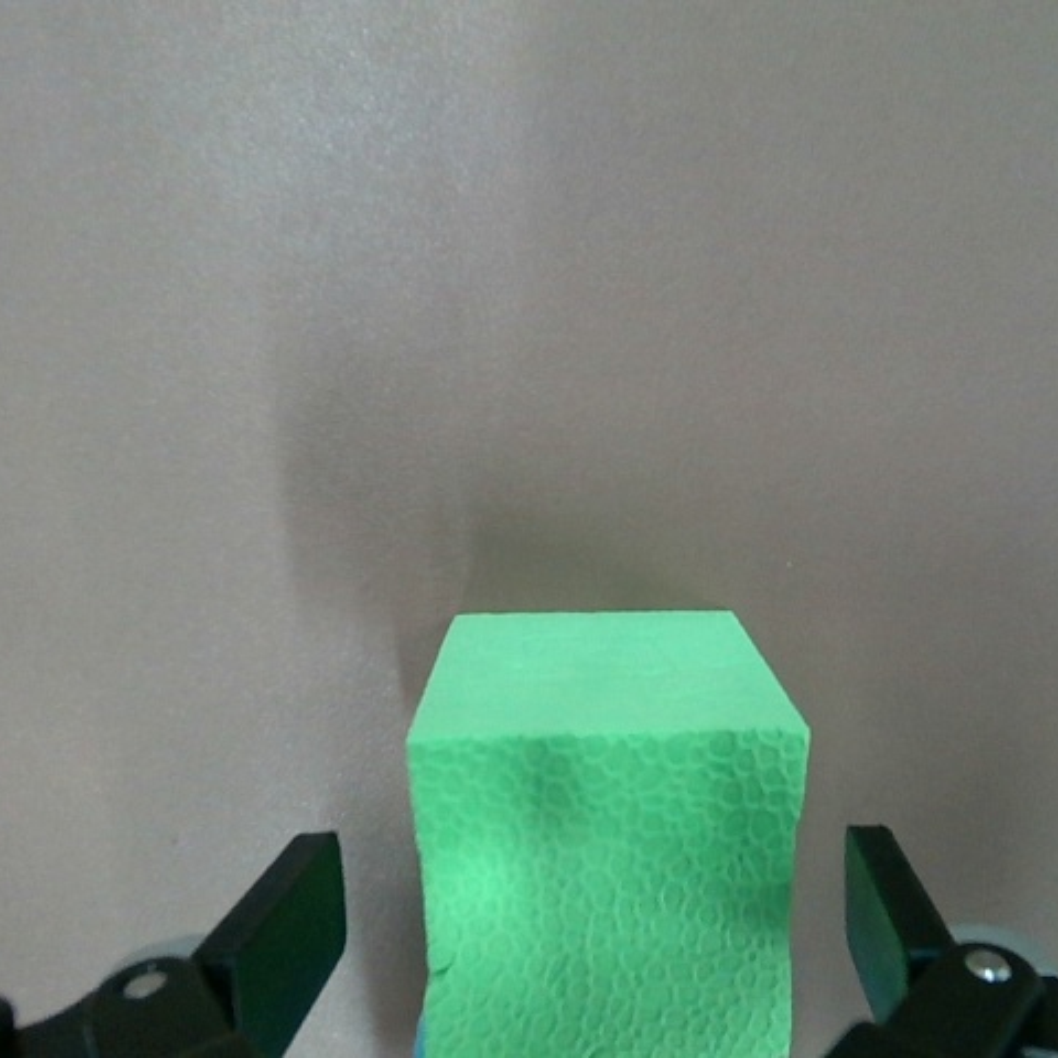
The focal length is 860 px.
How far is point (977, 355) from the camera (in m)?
0.179
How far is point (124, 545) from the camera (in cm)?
17.3
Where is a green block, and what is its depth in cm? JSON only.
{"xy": [609, 761], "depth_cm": 12.2}
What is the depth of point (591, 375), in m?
0.173
